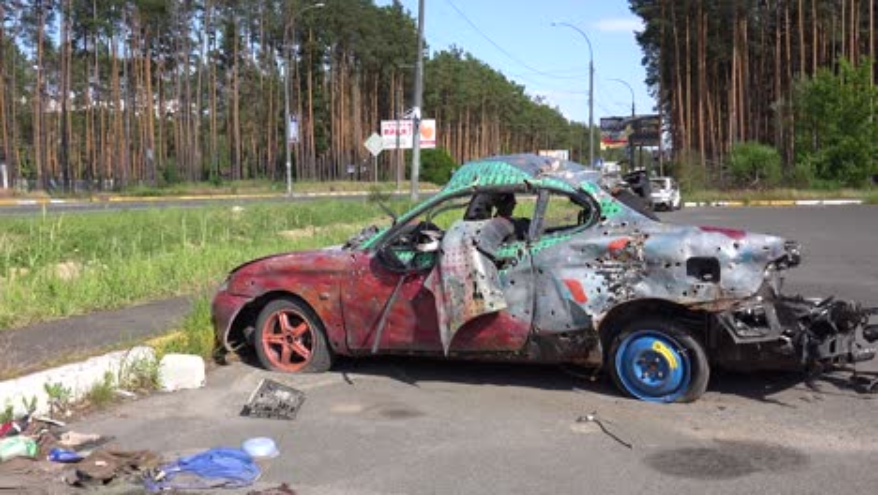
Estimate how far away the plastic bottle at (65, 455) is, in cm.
515.0
